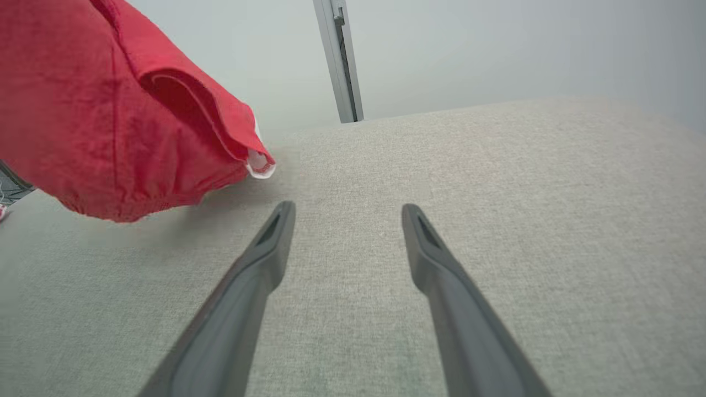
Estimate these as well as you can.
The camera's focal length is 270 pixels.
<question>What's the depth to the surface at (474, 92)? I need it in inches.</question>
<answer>25 in</answer>
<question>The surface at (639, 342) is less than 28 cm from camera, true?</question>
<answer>yep</answer>
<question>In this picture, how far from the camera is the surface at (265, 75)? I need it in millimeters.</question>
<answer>668 mm</answer>
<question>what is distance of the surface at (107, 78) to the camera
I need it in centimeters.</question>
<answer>16 cm</answer>
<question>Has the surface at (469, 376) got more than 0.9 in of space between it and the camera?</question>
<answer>yep</answer>
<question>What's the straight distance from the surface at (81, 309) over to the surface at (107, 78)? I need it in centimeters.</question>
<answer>19 cm</answer>
